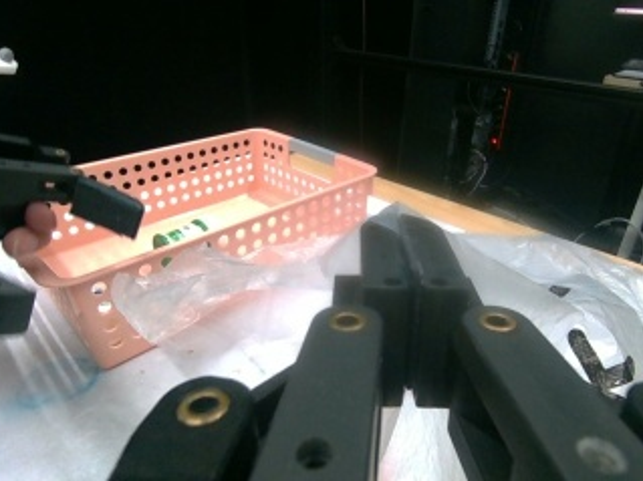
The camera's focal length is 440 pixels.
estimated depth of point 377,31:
148 cm
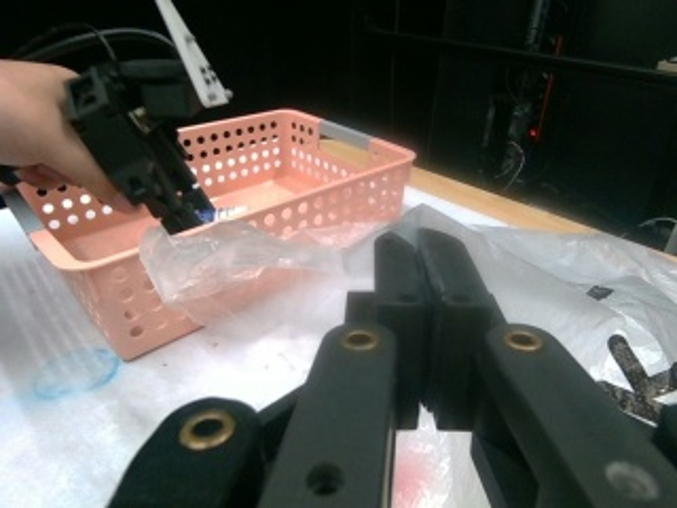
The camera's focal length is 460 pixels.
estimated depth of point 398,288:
9 cm
